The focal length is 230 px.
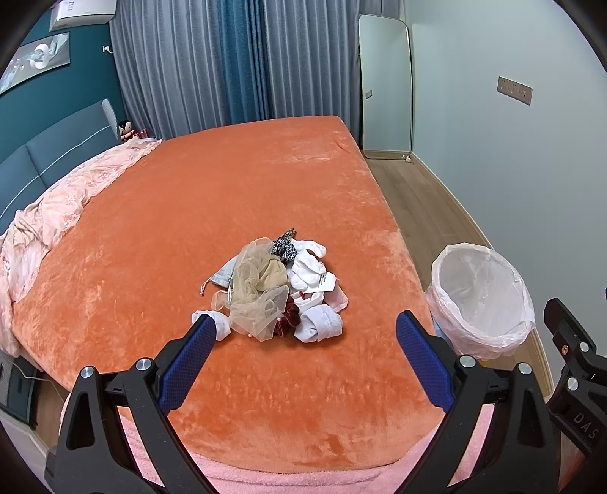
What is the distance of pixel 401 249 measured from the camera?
48.8 cm

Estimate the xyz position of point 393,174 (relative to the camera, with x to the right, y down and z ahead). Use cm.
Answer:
(74.2, -59.6, 176.9)

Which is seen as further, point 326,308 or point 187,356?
point 326,308

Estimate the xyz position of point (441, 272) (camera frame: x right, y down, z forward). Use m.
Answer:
(0.276, 0.051, 0.410)

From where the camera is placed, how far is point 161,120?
5.813 ft

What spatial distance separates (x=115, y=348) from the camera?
0.32m

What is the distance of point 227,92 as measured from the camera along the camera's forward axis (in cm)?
165.0

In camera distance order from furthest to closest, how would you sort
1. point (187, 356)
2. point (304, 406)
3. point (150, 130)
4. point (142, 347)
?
1. point (150, 130)
2. point (142, 347)
3. point (304, 406)
4. point (187, 356)

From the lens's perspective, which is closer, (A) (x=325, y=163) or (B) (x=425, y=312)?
(B) (x=425, y=312)

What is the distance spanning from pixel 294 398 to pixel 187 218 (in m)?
0.57

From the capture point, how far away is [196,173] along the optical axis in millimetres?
879

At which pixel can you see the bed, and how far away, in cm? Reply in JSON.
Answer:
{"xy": [228, 198], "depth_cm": 68.9}

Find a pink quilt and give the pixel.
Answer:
(65, 205)

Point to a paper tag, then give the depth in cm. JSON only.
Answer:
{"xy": [326, 283], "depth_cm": 37.9}

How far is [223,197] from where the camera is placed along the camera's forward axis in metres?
0.70

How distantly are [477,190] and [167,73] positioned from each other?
2.69 m

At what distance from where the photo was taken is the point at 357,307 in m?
0.38

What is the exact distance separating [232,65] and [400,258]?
6.743 feet

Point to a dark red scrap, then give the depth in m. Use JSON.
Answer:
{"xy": [288, 312], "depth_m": 0.330}

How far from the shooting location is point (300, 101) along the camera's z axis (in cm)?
177.0

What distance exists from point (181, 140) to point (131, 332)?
149.9 centimetres
